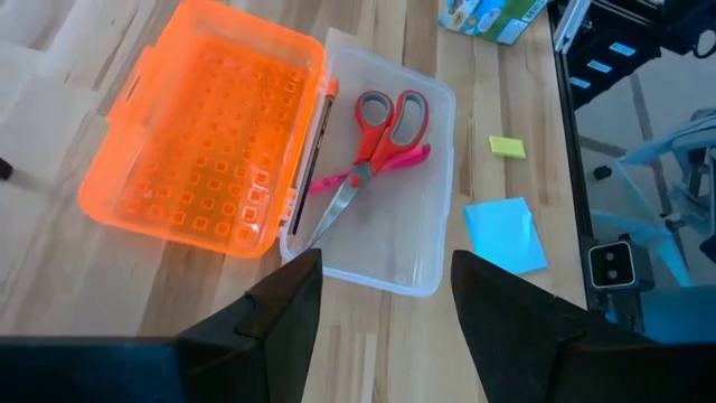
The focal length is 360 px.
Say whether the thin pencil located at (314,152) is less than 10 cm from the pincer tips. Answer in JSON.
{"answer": false}
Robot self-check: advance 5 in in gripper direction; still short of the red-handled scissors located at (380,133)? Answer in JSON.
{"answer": true}
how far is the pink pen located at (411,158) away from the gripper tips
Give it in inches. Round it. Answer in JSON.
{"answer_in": 10}
